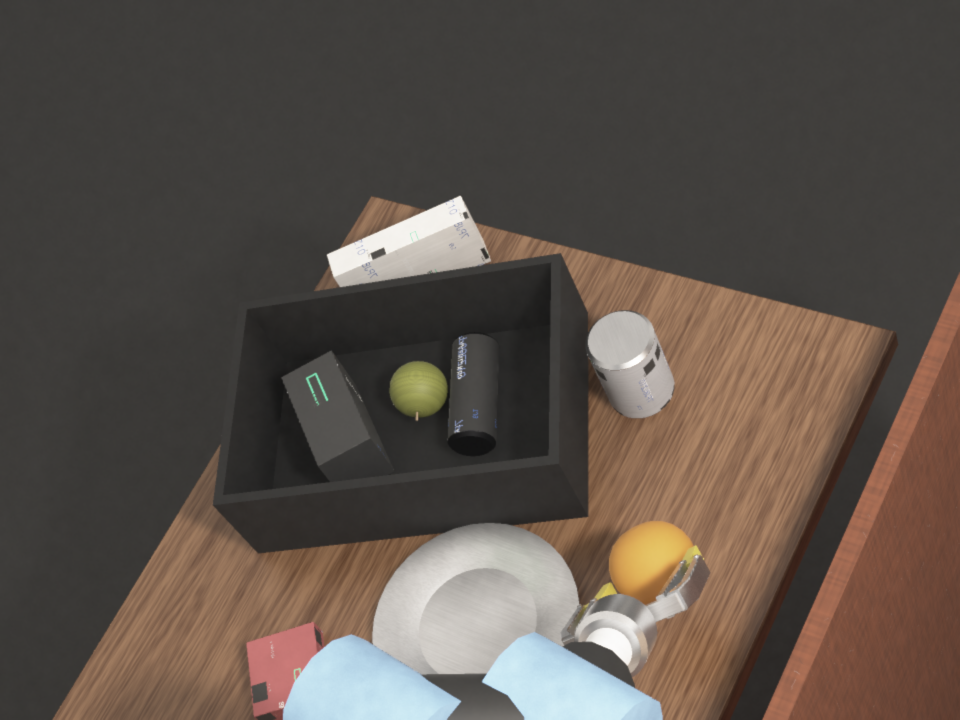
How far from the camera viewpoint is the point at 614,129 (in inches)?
114.77

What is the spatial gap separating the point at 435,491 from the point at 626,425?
23.0 centimetres

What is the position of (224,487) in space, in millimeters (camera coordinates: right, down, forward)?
(-272, 136, 1808)

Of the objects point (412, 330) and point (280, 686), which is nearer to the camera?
point (280, 686)

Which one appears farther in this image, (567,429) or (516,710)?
(567,429)

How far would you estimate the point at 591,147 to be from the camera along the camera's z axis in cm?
290.9

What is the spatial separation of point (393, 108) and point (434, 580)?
1.48 metres

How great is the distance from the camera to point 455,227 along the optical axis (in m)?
1.95

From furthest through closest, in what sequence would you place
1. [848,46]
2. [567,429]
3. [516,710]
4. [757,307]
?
[848,46], [757,307], [567,429], [516,710]

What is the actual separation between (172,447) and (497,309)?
1.09 meters

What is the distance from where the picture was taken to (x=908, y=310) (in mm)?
2553

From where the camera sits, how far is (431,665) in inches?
68.99

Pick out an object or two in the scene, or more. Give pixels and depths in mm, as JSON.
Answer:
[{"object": "box", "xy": [280, 666], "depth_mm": 1778}]

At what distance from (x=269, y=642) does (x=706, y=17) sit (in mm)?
1617

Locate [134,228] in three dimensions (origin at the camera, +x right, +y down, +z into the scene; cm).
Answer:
(-64.0, -24.3, 314.0)

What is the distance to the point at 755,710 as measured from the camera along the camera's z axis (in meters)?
2.30

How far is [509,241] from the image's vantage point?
79.60 inches

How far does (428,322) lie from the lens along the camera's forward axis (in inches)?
76.39
